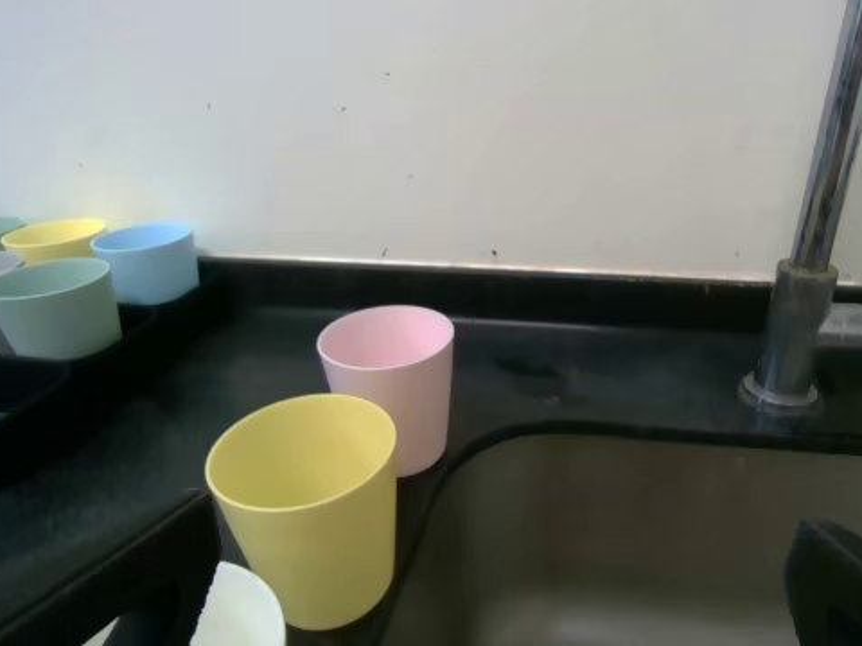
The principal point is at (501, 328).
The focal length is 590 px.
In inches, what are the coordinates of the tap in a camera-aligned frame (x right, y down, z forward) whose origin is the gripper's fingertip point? (8.0, -1.5, 11.3)
